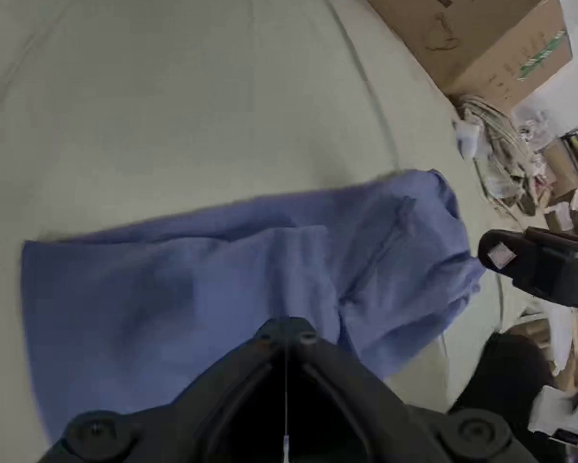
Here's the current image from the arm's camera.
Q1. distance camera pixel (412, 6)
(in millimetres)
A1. 647 mm

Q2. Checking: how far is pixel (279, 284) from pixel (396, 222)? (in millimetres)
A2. 146 mm

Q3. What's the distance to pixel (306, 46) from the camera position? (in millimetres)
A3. 383 mm

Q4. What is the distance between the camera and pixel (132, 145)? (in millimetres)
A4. 198 mm

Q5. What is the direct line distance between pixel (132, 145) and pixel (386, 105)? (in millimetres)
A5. 399 mm

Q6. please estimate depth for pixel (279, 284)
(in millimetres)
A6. 206 mm

